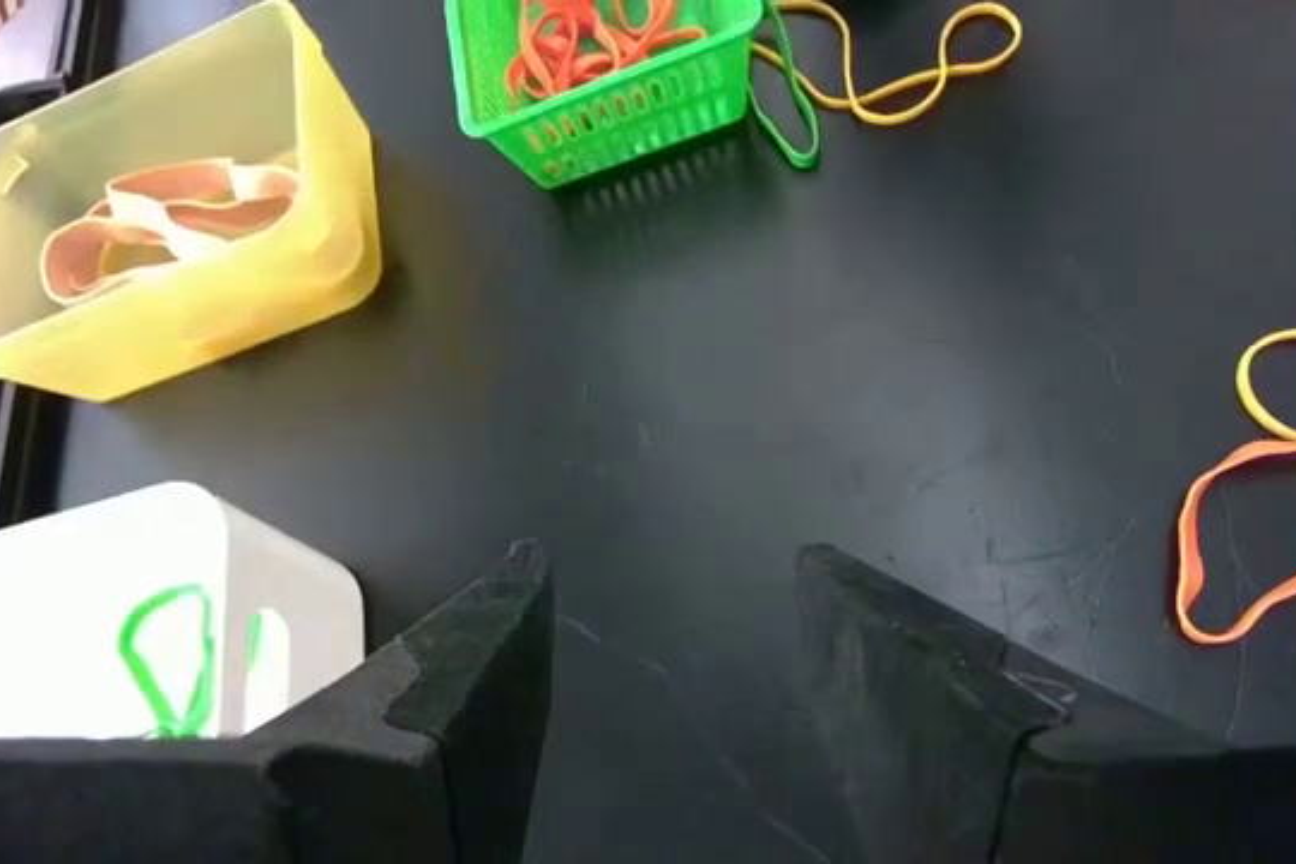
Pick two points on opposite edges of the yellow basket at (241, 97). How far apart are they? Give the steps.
Actual span ~ 14.0 cm
Opposite edges: (78, 92), (206, 361)
Span in pixels = sqrt((206 - 78)**2 + (361 - 92)**2) = 298 px
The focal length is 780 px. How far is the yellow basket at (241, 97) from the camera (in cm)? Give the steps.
Depth = focal length * actual span / span in pixels = 780 * 14.0 / 298 = 36.6 cm
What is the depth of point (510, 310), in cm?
32.0
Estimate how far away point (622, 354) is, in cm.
29.7
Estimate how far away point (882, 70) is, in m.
0.304
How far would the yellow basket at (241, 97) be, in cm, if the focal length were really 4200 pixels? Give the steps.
Depth = focal length * actual span / span in pixels = 4200 * 14.0 / 298 = 197.3 cm
